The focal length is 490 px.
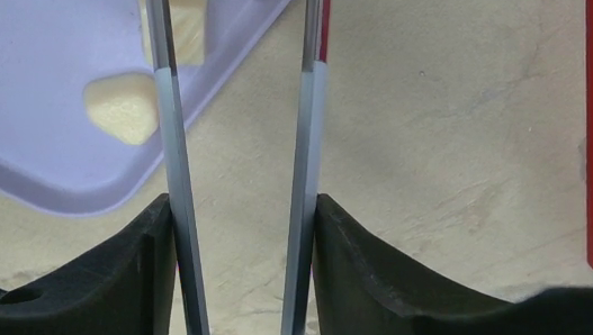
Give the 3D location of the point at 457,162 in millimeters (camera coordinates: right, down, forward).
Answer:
(81, -3, 258)

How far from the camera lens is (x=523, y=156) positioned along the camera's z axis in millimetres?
264

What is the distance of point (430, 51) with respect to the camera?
0.220 m

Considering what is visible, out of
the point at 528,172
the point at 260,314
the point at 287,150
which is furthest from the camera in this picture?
the point at 260,314

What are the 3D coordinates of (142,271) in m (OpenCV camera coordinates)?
(-0.030, 0.020, 0.092)

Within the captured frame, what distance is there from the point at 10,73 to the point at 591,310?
0.211 metres

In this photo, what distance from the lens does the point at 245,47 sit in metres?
0.189

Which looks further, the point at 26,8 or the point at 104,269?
the point at 26,8

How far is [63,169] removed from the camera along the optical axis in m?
0.218

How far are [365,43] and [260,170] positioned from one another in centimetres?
7.7

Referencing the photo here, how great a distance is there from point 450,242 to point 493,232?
25 mm

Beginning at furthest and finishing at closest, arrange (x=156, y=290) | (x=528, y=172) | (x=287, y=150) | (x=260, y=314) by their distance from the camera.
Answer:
(x=260, y=314)
(x=528, y=172)
(x=287, y=150)
(x=156, y=290)

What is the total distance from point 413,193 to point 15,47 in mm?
201

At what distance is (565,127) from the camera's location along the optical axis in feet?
0.843

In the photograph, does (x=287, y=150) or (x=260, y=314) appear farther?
(x=260, y=314)

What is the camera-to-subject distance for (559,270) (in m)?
0.321

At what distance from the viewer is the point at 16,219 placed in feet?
0.761

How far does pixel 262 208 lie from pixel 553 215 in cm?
16.7

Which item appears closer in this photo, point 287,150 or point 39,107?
point 39,107

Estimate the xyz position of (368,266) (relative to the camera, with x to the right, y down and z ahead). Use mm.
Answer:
(13, 18, 91)

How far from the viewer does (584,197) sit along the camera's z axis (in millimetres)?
288

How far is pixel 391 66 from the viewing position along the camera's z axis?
0.220 meters

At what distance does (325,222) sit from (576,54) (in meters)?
0.179
